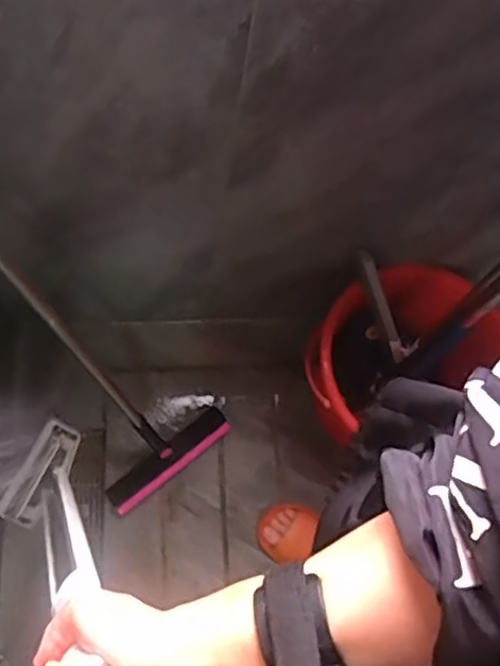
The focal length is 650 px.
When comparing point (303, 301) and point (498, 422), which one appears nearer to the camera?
point (498, 422)

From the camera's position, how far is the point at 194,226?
0.90 metres

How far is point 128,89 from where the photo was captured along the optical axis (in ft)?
1.95

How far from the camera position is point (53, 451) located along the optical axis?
809mm

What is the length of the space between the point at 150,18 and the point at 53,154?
24.2 cm

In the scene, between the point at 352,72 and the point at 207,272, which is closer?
the point at 352,72

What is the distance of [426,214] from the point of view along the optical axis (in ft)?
3.00

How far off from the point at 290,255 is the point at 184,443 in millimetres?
438

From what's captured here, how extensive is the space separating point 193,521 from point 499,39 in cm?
94.8

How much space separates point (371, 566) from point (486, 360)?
32.67 inches

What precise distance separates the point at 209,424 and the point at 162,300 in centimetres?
25.5

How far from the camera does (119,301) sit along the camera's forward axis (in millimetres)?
1190

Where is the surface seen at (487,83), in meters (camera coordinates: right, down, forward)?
(0.239, -0.251, 0.637)

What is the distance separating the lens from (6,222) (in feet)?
2.79

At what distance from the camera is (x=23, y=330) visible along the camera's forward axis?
1.15m

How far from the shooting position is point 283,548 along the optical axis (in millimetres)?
1225

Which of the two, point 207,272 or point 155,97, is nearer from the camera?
point 155,97

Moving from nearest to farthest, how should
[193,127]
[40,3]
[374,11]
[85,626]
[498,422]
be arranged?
[498,422] → [85,626] → [40,3] → [374,11] → [193,127]

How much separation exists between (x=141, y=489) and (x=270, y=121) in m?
0.79

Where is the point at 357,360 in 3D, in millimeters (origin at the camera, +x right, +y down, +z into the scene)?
(195, 47, 1214)

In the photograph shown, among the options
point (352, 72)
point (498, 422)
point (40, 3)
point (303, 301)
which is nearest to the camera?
point (498, 422)

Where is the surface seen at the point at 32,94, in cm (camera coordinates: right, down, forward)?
(-20.7, -22.6, 58.2)

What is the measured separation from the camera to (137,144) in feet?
2.25
